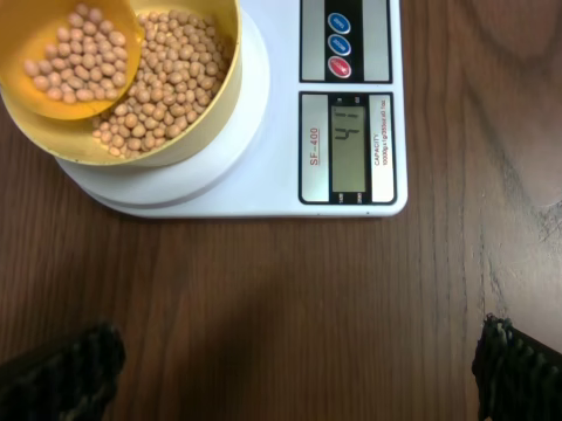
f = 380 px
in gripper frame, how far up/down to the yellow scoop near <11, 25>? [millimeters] 73 millimeters up.
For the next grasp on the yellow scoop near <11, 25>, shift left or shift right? Left.
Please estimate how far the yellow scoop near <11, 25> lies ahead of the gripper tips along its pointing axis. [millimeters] 121 millimeters.
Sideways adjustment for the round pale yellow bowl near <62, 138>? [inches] 4.6 inches to the left.
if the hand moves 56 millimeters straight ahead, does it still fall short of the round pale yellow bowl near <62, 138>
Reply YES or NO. YES.
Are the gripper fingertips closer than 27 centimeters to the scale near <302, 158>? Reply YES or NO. YES.
